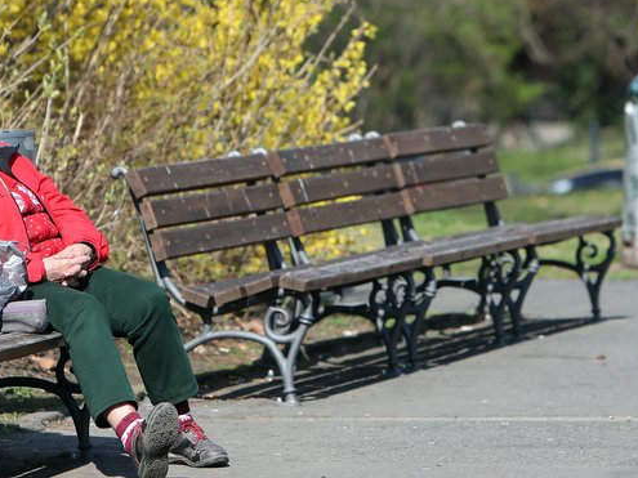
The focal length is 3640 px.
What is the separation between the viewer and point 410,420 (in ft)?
46.2

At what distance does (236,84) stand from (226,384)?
360 centimetres

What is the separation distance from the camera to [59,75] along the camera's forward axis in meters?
19.2

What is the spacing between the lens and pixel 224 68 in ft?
62.7

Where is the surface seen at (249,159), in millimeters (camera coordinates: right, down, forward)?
(-318, -365, 16613)

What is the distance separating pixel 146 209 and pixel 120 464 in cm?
277

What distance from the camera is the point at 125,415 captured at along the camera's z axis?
11739 mm

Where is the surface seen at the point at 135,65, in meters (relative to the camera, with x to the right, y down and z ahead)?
(-0.93, -0.88, 18.49)

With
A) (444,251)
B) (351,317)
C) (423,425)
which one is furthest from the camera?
(351,317)

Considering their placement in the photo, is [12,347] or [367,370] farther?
[367,370]

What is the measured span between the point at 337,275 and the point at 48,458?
2.58 m

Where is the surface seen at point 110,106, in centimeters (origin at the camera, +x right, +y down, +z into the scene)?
(-103, -66, 1799)

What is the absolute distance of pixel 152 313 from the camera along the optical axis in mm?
12491

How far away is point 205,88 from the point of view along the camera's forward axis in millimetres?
18971

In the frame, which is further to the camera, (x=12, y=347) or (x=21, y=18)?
(x=21, y=18)

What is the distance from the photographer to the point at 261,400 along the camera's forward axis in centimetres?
1525

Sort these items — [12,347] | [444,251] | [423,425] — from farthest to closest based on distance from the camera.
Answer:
[444,251], [423,425], [12,347]

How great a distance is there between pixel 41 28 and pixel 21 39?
131 inches

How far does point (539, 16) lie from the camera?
3083 inches

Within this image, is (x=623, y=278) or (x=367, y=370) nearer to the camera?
(x=367, y=370)

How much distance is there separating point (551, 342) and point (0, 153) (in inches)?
231

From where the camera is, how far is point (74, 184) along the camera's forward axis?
56.4 ft

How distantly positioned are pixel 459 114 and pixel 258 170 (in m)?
61.0
